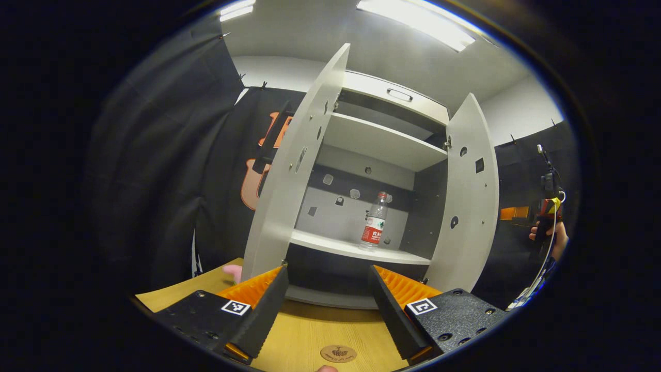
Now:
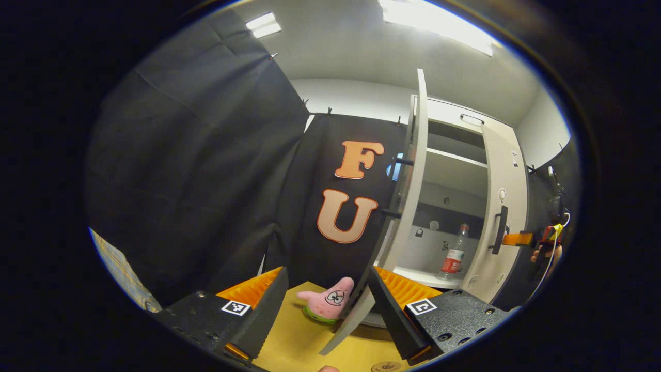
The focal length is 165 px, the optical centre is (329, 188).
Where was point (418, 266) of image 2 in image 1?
[338, 236]
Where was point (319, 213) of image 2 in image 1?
[243, 183]
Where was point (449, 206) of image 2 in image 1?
[370, 175]
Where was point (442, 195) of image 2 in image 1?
[364, 164]
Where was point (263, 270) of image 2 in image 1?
[196, 248]
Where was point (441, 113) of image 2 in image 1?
[366, 86]
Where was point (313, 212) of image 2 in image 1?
[237, 183]
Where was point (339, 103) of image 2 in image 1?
[274, 77]
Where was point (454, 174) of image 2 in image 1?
[375, 143]
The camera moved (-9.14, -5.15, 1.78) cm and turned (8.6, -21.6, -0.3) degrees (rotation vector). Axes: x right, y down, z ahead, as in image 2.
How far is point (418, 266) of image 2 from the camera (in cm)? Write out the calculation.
In image 1: (338, 236)
Lens distortion: too large to triangulate
Estimated depth ~ 56.5 cm
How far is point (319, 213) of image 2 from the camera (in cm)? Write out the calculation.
In image 1: (243, 183)
Lens distortion: too large to triangulate
Estimated depth ~ 93.3 cm
